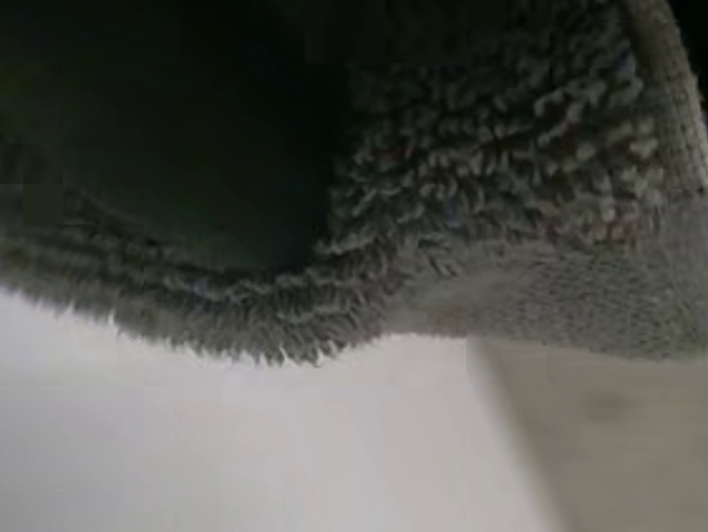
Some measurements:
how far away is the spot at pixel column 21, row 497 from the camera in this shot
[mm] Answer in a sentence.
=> It's roughly 391 millimetres from the lens.
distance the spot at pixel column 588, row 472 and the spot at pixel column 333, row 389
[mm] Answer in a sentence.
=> The distance is about 212 millimetres.
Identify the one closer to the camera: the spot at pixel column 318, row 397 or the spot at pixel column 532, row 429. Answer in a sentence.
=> The spot at pixel column 318, row 397 sits closer.
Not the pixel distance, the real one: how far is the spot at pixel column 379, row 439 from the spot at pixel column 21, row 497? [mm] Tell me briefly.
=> About 226 millimetres.
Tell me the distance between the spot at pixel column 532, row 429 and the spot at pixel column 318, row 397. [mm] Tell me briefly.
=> ~202 millimetres
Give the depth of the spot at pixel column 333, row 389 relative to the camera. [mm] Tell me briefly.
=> 558 millimetres.
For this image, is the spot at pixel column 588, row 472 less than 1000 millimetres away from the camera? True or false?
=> true
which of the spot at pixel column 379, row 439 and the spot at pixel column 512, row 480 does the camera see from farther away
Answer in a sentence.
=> The spot at pixel column 512, row 480 is more distant.
